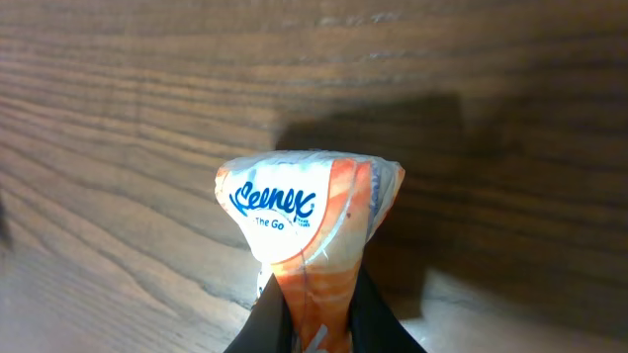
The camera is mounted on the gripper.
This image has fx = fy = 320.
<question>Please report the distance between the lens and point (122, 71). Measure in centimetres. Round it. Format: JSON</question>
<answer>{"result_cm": 14}</answer>
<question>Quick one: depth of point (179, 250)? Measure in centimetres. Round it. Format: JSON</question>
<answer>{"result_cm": 15}</answer>
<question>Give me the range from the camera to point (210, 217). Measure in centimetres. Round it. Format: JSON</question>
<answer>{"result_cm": 13}</answer>
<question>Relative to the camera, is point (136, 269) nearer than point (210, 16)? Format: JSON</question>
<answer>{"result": false}</answer>
